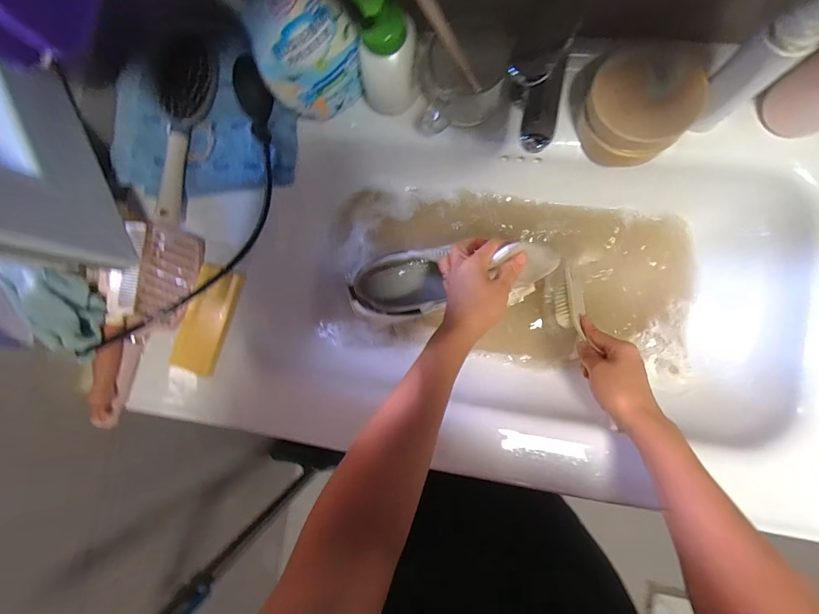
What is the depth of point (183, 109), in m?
0.443
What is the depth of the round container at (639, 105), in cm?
39.2
